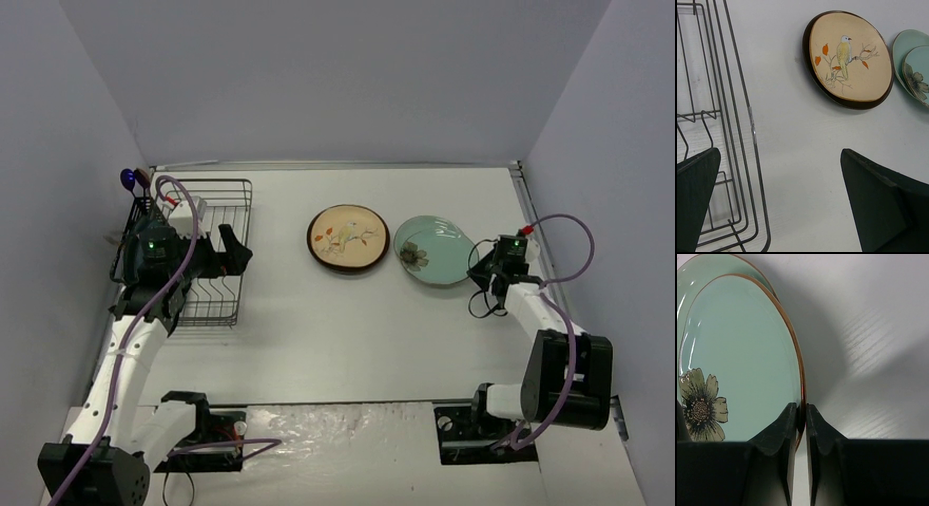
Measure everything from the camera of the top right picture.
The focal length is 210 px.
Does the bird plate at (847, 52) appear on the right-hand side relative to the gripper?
Yes
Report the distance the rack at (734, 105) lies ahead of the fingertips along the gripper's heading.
~171 mm
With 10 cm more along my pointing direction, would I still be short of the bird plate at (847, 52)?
Yes
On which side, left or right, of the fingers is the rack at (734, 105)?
Left
